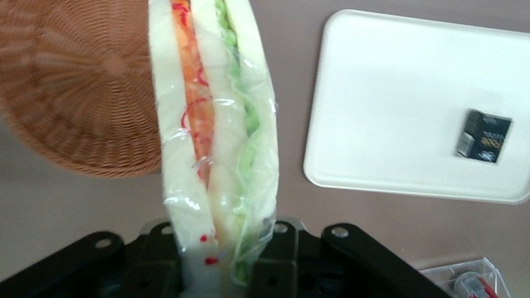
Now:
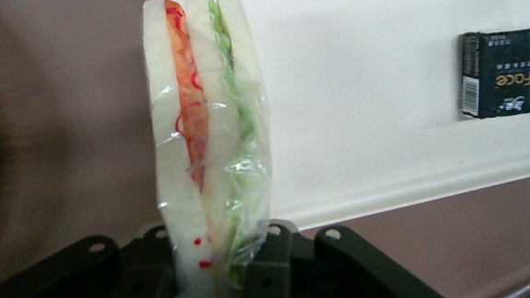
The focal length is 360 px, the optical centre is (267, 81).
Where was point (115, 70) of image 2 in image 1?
[283, 72]
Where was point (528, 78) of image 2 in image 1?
[498, 144]
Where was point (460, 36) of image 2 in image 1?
[469, 109]
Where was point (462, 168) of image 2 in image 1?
[447, 183]
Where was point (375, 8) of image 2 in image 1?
[429, 81]
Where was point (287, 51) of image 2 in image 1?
[375, 89]
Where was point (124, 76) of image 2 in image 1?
[286, 76]
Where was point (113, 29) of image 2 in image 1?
[290, 50]
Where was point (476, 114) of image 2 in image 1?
[465, 155]
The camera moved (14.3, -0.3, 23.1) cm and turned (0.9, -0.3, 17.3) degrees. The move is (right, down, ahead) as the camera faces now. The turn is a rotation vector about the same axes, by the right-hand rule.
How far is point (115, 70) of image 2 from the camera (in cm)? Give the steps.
Match in image 1: (283, 72)
Lens distortion: small
Corrected for the turn = (283, 72) rotated by (-0.9, 0.3, -17.3) degrees = (282, 73)
Disparity in x = 282 - 115 = 167 px
Pixels from centre = 282 - 267 = 15 px
Depth = (focal length × move right - pixels from centre × move ahead) / disparity = (360 × 14.3 - 15 × 23.1) / 167 = (5148 - 346.5) / 167 = 4801.5 / 167 = 28.8 cm
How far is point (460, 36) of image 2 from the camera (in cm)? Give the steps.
Match in image 1: (469, 109)
Lens distortion: small
Corrected for the turn = (469, 109) rotated by (-0.9, 0.3, -17.3) degrees = (471, 53)
Disparity in y = 53 - 36 = 17 px
Pixels from centre = 53 - 81 = -28 px
Depth = (focal length × move down - pixels from centre × move ahead) / disparity = (360 × (-0.3) - (-28) × 23.1) / 17 = (-108 - (-646.8)) / 17 = 538.8 / 17 = 31.7 cm
